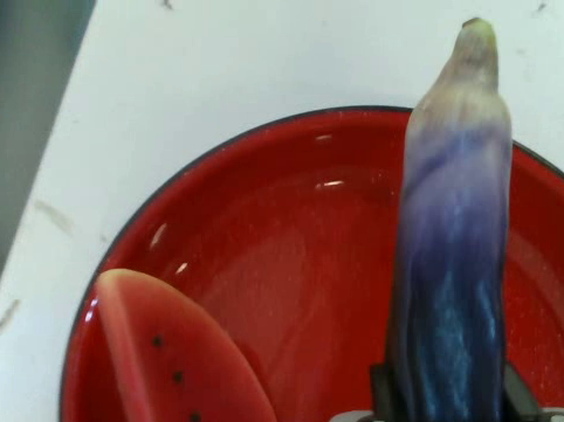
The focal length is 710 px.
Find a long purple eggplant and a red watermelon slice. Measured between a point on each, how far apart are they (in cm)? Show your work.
Long purple eggplant: at (455, 269), depth ≈ 15.3 cm
Red watermelon slice: at (174, 398), depth ≈ 25.9 cm
Gap across the image ≈ 9.3 cm
Depth gap = 25.9 − 15.3 = 10.6 cm
Total distance = √(gap across the image² + depth gap²) = √(9.3² + 10.6²) = 14.1 cm
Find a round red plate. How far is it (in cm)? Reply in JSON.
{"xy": [315, 233], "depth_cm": 33.5}
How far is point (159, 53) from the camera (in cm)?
38.0
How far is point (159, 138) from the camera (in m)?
0.366
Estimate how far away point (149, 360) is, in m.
0.257
